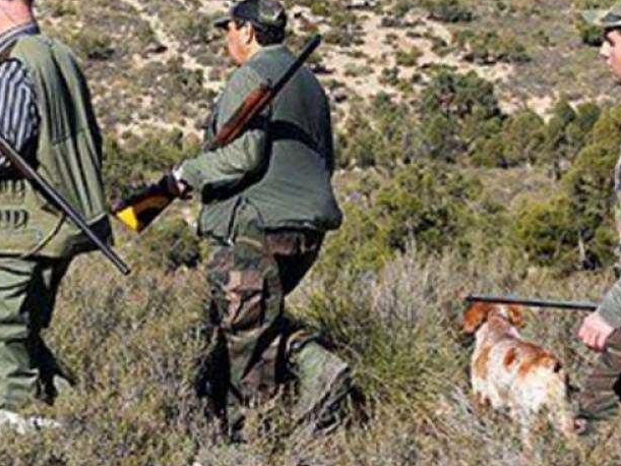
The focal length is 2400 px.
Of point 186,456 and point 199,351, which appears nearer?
point 186,456

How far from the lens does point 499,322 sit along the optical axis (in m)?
10.5

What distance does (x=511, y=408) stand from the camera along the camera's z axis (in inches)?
347

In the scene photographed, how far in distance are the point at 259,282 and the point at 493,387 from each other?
44.8 inches

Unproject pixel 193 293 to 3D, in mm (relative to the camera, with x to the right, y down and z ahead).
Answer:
(-584, 302, 11965)

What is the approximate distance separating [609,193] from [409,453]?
28.9m

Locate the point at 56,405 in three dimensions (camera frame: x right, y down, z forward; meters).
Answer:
(-0.75, 0.51, 7.04)

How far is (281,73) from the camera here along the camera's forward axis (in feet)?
29.2

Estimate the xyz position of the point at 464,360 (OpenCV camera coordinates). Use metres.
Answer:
(0.67, 0.56, 10.49)

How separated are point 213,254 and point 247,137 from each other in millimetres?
689

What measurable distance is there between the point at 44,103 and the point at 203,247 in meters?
35.4

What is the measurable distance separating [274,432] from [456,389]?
1586 mm

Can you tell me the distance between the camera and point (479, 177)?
75689 millimetres

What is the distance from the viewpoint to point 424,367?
10341 mm

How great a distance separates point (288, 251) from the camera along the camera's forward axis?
29.7ft

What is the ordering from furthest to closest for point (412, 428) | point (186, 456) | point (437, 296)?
point (437, 296), point (412, 428), point (186, 456)

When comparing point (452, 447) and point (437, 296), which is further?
point (437, 296)

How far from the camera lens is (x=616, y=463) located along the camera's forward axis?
6.45 m

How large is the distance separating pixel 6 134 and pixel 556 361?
2713 mm

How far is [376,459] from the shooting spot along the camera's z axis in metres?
6.96

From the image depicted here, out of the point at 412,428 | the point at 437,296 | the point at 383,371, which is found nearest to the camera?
the point at 412,428

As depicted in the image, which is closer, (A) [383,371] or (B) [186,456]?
(B) [186,456]

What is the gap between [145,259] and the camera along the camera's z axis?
28.3 metres
